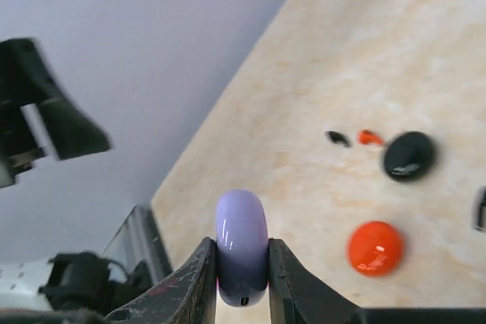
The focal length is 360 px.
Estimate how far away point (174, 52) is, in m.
0.73
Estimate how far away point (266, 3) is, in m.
0.76
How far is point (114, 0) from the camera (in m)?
0.65
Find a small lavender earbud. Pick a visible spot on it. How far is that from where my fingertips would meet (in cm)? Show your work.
Where the fingertips would meet: pixel (247, 246), depth ≈ 14.9 cm
Small lavender earbud: pixel (241, 222), depth ≈ 13.3 cm
Forward = object depth − fingertip depth = 13.3 − 14.9 = -1.6 cm
Right of the fingertips ≈ -0.2 cm
Down from the fingertips ≈ -1.1 cm
Total distance = √(forward² + right² + down²) = √((-1.6)² + (-0.2)² + (-1.1)²) = 2.0 cm
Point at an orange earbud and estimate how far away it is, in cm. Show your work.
Position in the image: (367, 137)
Edge pixels: (358, 136), (380, 138)
Size in the image = √((380 − 358)² + (138 − 136)²) = 22 px
Physical size ≈ 2.3 cm
Distance from the camera = focal length × physical size ÷ size in the image = 360 × 2.3 ÷ 22 = 37.6 cm
